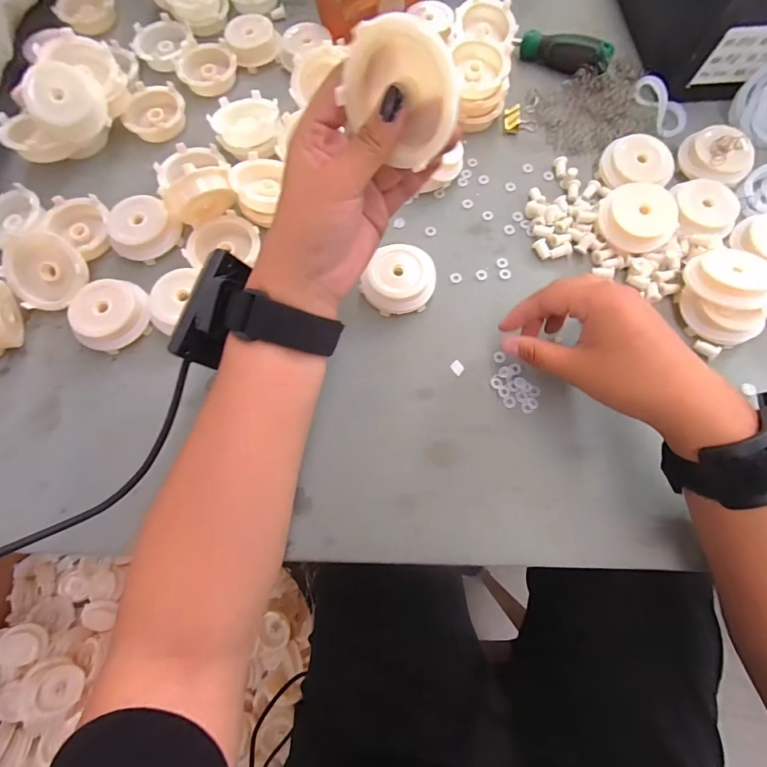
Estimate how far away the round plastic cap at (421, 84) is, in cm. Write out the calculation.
Endpoints: (397, 12), (398, 169)
Physical span ≈ 7.5 cm
Span in the image = √((398 - 397)² + (169 - 12)²) = 157 px
Focal length ≈ 380 px
Distance = focal length × physical span / span in the image = 380 × 7.5 / 157 = 18.2 cm
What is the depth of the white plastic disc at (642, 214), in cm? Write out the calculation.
Endpoints: (597, 218), (678, 218)
Physical span ≈ 6.6 cm
Span in the image = 678 - 597 = 81 px
Distance = focal length × physical span / span in the image = 380 × 6.6 / 81 = 31.0 cm
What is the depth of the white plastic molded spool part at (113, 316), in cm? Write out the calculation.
Endpoints: (67, 316), (150, 316)
Physical span ≈ 6.5 cm
Span in the image = 150 - 67 = 83 px
Distance = focal length × physical span / span in the image = 380 × 6.5 / 83 = 29.8 cm
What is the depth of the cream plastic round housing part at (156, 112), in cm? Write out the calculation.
Endpoints: (120, 118), (185, 118)
Physical span ≈ 6.2 cm
Span in the image = 185 - 120 = 65 px
Distance = focal length × physical span / span in the image = 380 × 6.2 / 65 = 36.2 cm
